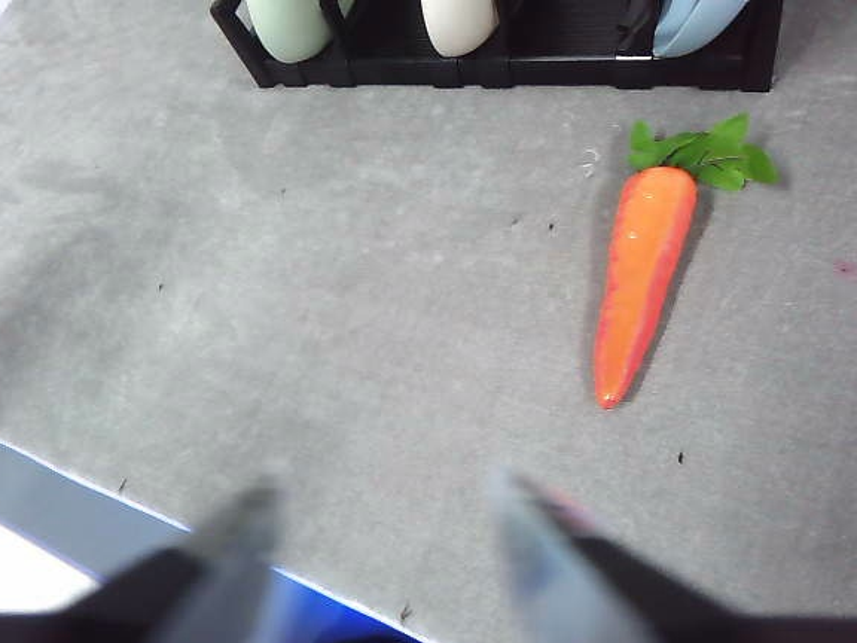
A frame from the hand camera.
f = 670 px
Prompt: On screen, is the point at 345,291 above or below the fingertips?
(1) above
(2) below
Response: 1

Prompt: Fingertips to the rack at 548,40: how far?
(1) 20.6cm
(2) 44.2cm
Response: 2

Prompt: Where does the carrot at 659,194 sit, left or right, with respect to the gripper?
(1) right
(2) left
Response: 1

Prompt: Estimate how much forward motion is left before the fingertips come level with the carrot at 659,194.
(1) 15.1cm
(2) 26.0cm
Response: 2

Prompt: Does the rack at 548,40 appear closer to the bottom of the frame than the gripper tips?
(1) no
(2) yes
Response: 1

